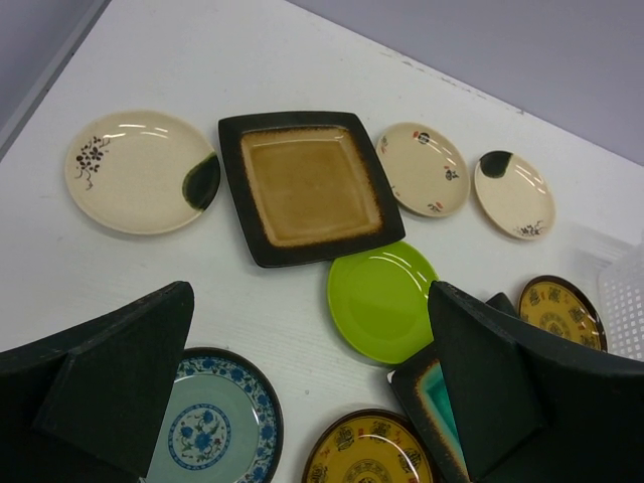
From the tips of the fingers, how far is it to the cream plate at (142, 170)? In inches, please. From the end effector fingertips to the cream plate at (142, 170) it is 13.4 inches.
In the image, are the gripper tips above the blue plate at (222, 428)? Yes.
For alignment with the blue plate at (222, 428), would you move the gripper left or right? In the photo, the blue plate at (222, 428) is found to the left of the gripper.
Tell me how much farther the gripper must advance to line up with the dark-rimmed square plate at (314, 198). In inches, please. The forward distance from the fingertips along the gripper's pointing direction to the dark-rimmed square plate at (314, 198) is 10.3 inches.
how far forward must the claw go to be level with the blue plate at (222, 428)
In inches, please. The gripper's remaining advance to be level with the blue plate at (222, 428) is 0.6 inches.
